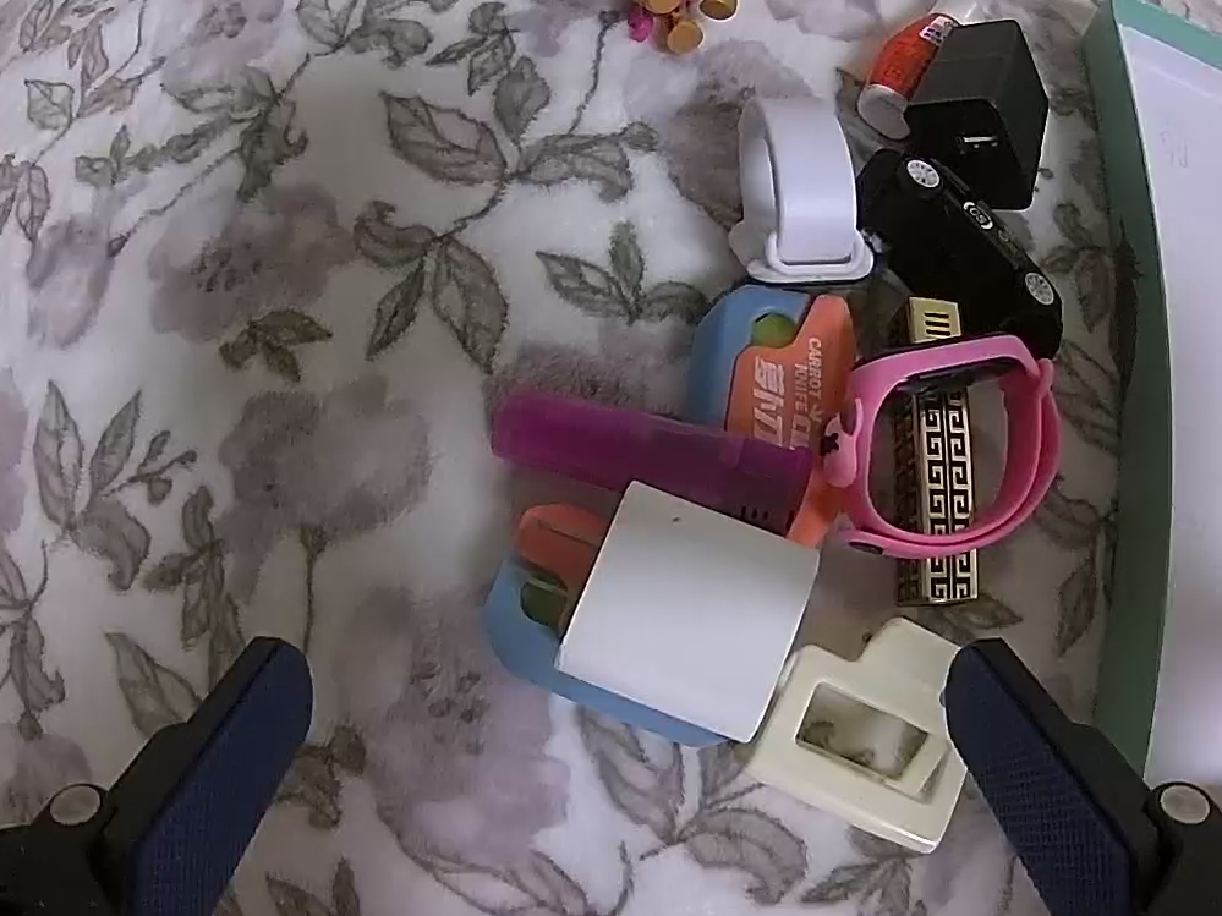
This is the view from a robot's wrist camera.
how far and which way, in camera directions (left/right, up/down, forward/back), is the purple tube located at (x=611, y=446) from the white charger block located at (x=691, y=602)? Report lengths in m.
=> left 0.016 m, up 0.029 m and forward 0.037 m
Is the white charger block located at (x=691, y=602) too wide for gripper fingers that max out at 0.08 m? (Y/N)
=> N
